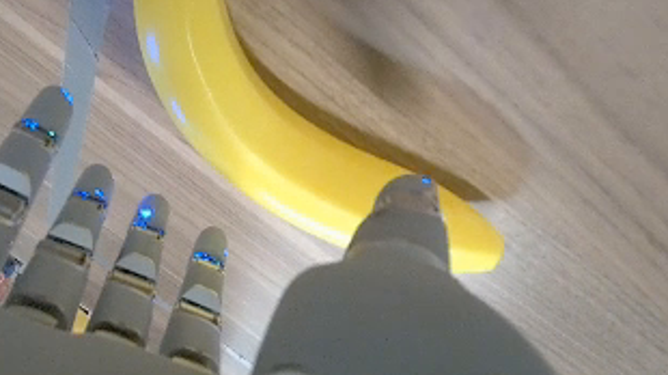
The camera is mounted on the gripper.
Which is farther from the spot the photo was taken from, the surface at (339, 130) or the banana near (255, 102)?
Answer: surface at (339, 130)
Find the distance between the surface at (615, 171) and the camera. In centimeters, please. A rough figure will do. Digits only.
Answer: 18
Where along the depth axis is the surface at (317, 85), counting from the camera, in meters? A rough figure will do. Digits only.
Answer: 0.19
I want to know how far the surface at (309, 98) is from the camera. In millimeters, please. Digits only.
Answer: 193
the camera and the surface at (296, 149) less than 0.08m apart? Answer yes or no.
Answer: no
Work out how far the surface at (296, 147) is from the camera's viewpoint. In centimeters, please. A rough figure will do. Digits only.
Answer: 18
